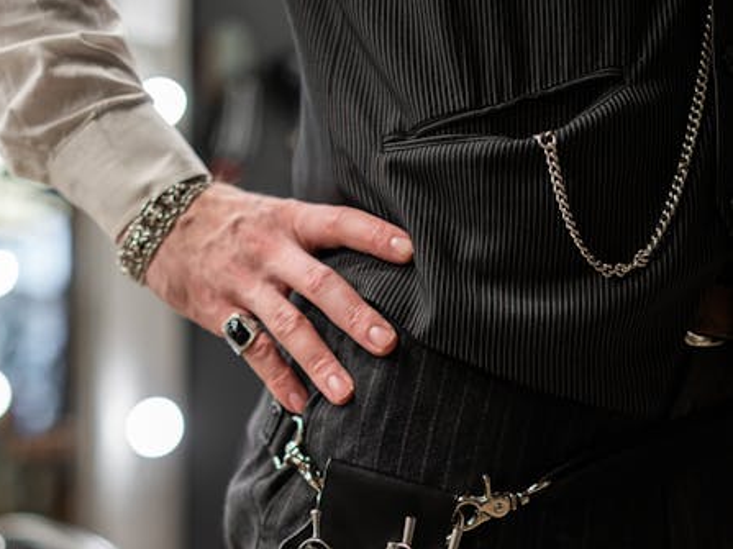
**Question:** depth from camera for the silver chain at pixel column 674, row 184
(in feet) Just the number.
**Answer:** 4.1

**Question:** how far away is the shirt cuff at pixel column 122, row 164 from the silver chain at pixel column 674, row 184
(in feet) Just the number.
**Answer:** 1.2

**Question:** What is the depth value of the shirt cuff at pixel column 122, row 164? (in feet) Just the number.
**Answer:** 4.5

**Question:** Where along the depth axis is the silver bracelet at pixel column 156, row 225, counting from the camera? (in feet) Just the number.
**Answer:** 4.5

**Question:** Less than 2 ft between the lens and the surface at column 550, row 303? (yes/no)
**Answer:** No.

